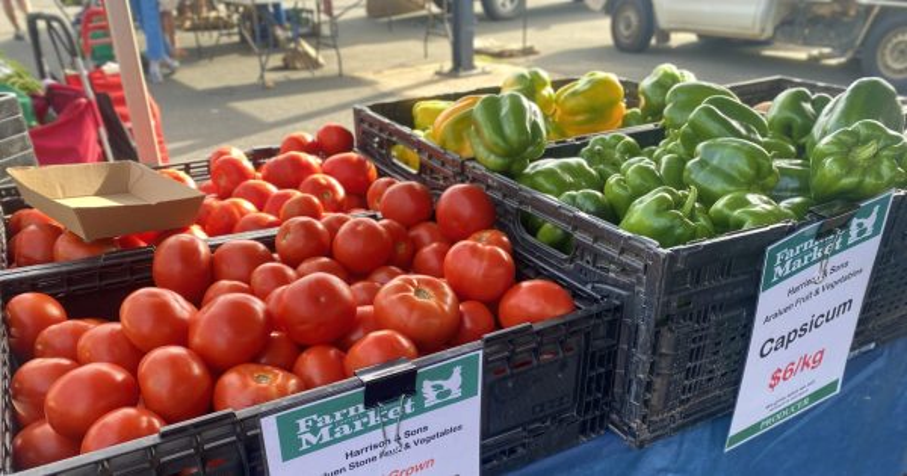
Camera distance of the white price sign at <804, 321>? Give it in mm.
1067
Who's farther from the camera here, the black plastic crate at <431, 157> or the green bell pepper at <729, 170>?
black plastic crate
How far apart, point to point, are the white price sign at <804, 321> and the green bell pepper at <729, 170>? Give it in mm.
183
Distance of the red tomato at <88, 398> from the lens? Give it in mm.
908
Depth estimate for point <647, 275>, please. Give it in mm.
973
